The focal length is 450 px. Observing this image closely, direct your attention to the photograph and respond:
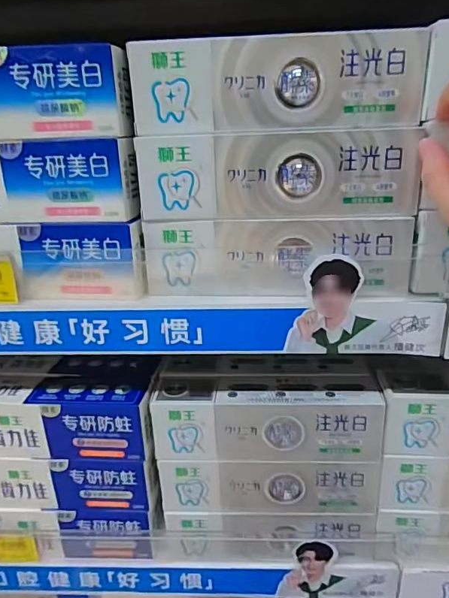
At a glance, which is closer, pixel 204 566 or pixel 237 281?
pixel 237 281

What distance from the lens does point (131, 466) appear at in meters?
0.387

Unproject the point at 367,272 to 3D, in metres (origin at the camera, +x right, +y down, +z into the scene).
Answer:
(0.099, -0.019, 0.307)

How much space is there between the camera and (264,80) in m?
0.283

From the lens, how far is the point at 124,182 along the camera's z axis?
1.010 feet

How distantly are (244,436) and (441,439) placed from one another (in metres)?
0.158

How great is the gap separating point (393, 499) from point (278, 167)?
0.294m

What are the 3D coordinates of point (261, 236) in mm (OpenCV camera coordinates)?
(26, -44, 311)

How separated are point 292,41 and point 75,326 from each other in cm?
24.1

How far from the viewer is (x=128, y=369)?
420 millimetres

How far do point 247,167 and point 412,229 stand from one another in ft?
0.388

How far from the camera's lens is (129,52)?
283 mm

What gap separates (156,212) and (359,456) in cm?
25.3

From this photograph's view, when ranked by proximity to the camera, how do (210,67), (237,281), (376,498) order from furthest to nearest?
(376,498) → (237,281) → (210,67)

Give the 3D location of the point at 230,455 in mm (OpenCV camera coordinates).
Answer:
(5, 131, 377)

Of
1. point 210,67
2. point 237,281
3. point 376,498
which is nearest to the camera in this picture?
point 210,67

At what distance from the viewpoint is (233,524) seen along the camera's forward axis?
1.316 ft

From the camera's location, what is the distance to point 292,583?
41.3cm

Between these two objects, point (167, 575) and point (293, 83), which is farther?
point (167, 575)

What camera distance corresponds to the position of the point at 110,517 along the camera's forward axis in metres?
0.412

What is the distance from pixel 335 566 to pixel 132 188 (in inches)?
14.56

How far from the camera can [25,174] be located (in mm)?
309
